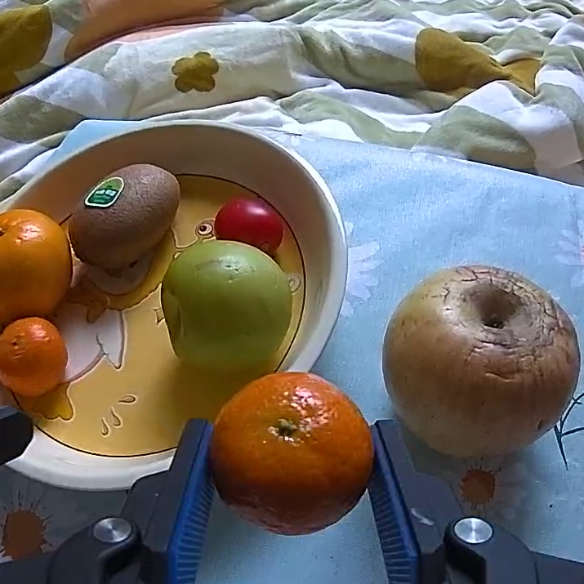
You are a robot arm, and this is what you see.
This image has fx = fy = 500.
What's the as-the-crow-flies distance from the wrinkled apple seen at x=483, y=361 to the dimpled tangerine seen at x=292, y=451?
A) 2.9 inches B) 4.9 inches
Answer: A)
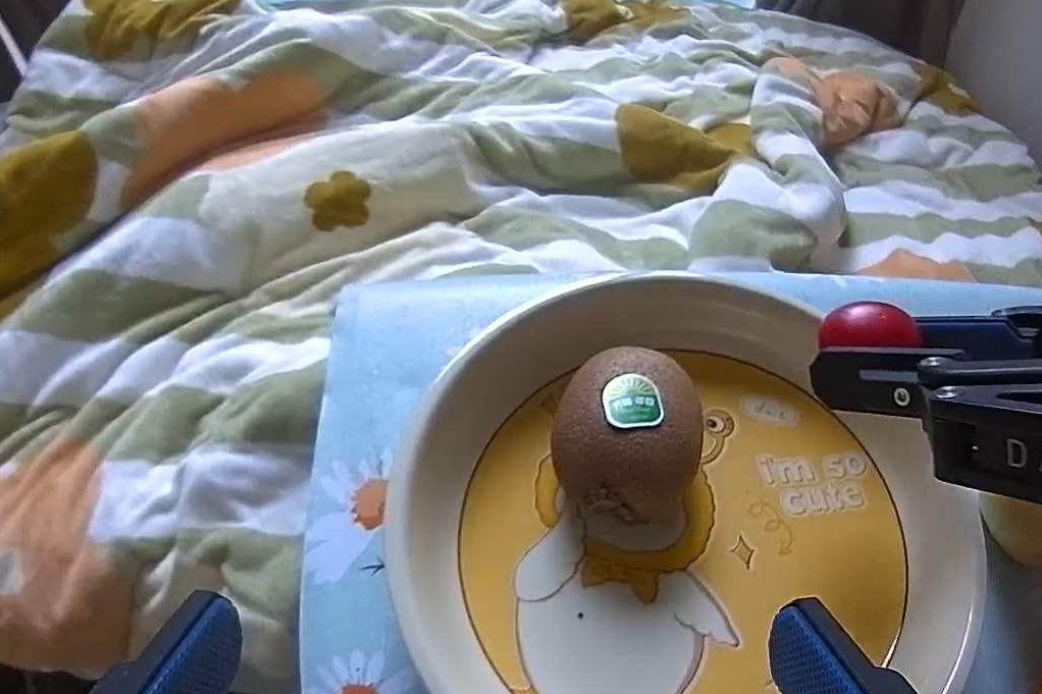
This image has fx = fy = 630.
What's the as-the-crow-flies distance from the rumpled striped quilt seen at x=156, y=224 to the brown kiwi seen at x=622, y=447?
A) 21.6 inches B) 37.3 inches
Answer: A)
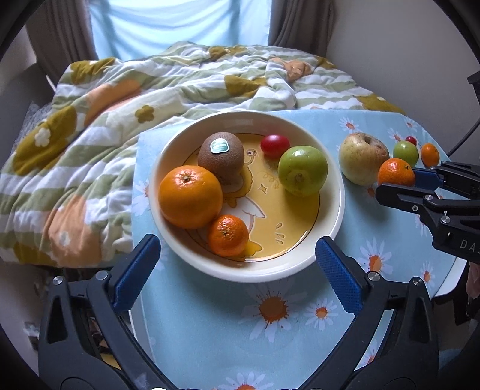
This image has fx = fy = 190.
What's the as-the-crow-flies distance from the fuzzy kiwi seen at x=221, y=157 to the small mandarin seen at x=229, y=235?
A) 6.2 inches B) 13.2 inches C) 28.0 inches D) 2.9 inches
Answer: D)
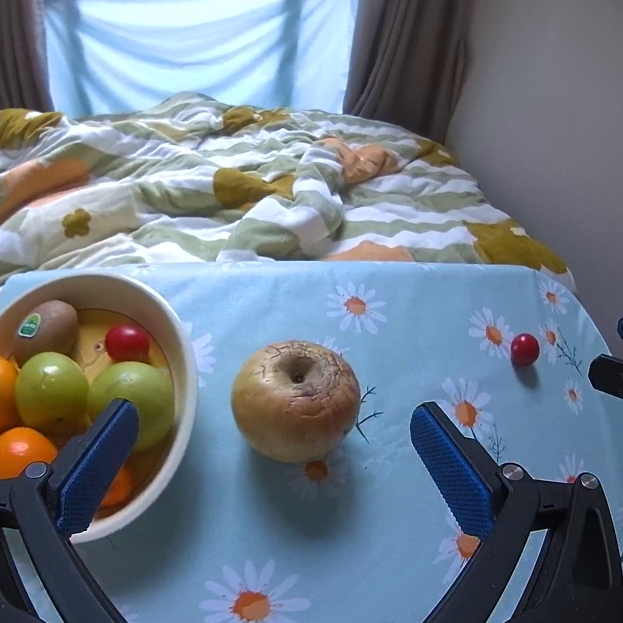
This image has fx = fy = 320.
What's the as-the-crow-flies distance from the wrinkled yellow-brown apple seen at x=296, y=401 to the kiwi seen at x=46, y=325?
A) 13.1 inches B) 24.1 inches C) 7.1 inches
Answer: C)
